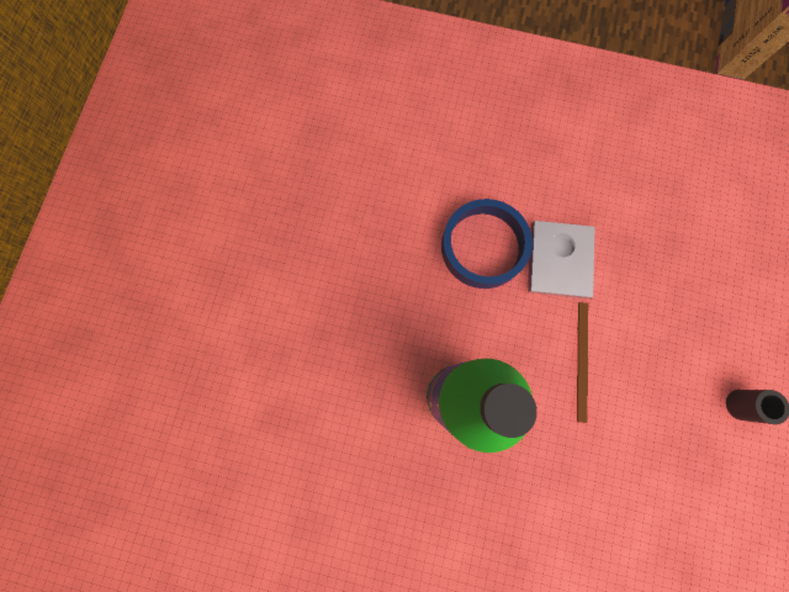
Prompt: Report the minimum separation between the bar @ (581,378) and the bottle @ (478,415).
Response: 9 cm

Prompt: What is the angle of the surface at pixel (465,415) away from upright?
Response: 26 degrees

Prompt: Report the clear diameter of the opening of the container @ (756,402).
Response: 2 cm

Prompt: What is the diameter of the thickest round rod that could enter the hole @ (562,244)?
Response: 3 cm

